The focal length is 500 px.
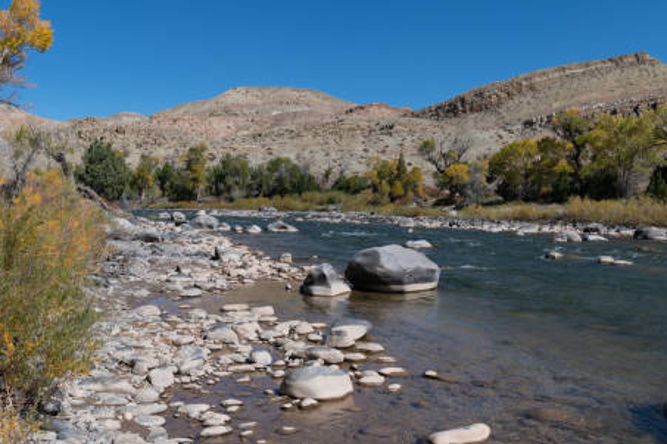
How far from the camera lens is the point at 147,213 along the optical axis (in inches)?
1476

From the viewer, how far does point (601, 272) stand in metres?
13.5

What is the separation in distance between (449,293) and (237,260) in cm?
561

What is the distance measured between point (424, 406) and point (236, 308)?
408 centimetres

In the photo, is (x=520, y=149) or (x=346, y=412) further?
(x=520, y=149)

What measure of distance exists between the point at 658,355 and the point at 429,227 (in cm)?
2536

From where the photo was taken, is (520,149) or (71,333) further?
(520,149)

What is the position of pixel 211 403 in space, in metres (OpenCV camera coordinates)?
(-1.11, 1.65, 4.50)

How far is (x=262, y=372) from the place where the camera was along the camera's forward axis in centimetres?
536

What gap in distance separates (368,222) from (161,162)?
49.4m

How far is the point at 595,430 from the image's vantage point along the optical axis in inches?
174

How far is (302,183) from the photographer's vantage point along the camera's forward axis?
63.5m

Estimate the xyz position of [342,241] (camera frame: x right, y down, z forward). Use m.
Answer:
(0.34, 0.85, 21.34)

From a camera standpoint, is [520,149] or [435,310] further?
[520,149]

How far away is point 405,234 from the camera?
84.7ft

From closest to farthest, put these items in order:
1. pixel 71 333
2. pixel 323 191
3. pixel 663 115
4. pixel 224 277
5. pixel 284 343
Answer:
pixel 71 333 < pixel 284 343 < pixel 224 277 < pixel 663 115 < pixel 323 191

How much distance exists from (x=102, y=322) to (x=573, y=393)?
5585 millimetres

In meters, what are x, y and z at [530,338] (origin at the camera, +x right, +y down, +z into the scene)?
(2.77, 1.65, 7.31)

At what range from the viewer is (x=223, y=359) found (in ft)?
18.4

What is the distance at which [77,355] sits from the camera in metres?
4.28

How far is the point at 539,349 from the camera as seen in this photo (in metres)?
6.82

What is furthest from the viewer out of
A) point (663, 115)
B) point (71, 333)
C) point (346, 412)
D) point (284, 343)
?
point (663, 115)

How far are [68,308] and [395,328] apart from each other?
4.95 m
